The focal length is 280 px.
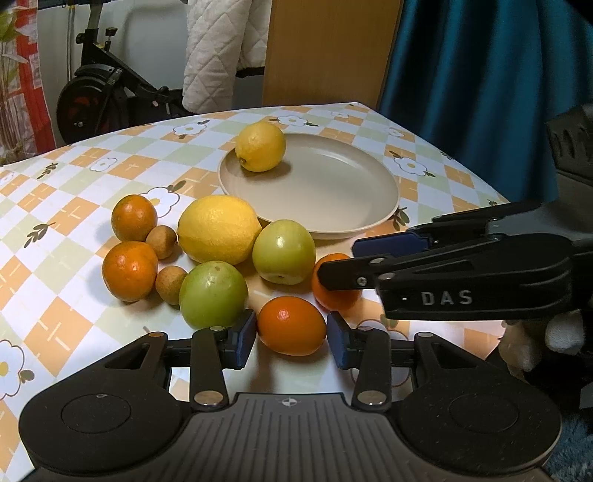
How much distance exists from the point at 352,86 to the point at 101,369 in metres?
0.747

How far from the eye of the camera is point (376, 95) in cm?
62.5

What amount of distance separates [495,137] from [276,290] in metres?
0.587

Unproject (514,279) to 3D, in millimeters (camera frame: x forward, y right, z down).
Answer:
(65, 70, 9)

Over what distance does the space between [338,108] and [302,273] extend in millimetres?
493

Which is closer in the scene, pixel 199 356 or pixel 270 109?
pixel 199 356

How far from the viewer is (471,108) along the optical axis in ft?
1.520

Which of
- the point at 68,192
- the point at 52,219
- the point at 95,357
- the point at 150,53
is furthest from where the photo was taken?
the point at 150,53

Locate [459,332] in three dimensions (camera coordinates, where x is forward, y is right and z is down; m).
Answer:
(0.197, 0.143, 0.069)

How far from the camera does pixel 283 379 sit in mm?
162

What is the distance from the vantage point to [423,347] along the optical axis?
8.4cm

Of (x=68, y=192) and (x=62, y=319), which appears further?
(x=68, y=192)

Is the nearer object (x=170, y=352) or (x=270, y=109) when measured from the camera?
(x=170, y=352)

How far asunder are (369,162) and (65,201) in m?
0.386

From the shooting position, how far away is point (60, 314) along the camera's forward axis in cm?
16.3

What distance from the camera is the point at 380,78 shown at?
1.931 feet

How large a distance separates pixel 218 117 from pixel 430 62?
0.505 meters

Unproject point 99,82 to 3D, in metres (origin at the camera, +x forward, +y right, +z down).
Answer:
(0.777, -0.788, -0.693)

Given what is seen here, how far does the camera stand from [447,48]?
1.365 ft

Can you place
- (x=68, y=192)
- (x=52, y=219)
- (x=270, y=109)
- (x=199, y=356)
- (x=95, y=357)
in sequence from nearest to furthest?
1. (x=199, y=356)
2. (x=95, y=357)
3. (x=52, y=219)
4. (x=68, y=192)
5. (x=270, y=109)

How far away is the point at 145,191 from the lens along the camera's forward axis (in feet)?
0.908

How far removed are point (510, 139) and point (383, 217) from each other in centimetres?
46.2

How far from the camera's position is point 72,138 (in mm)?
950
